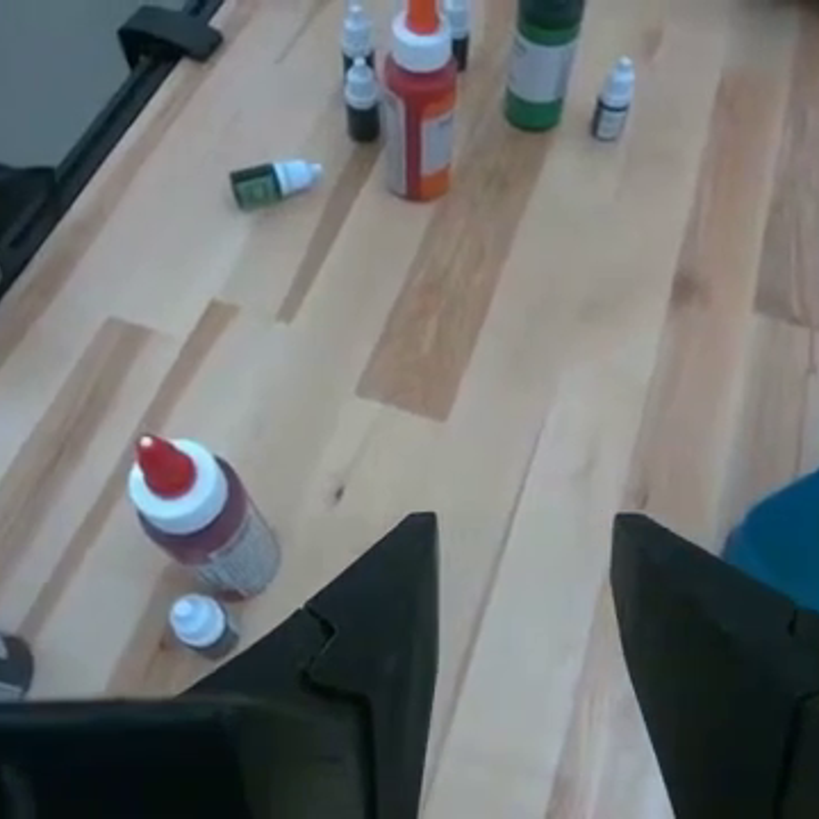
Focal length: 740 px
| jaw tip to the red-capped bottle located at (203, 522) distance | 155 mm |
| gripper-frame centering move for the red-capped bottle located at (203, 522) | 90 mm left, 59 mm down |
